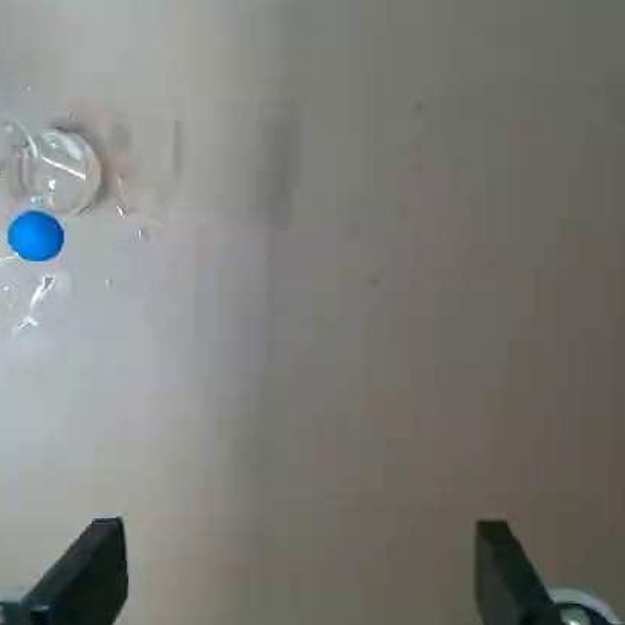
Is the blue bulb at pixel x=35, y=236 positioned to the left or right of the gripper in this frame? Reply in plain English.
From the hand's current position, the blue bulb at pixel x=35, y=236 is to the left.

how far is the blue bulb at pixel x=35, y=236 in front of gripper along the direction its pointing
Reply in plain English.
The remaining forward travel before the fingers are even with the blue bulb at pixel x=35, y=236 is 0.240 m.

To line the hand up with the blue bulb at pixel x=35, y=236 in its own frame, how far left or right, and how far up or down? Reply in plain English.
In the gripper frame, pointing the fingers straight at the blue bulb at pixel x=35, y=236 calls for a shift of 0.190 m to the left and 0.082 m up.

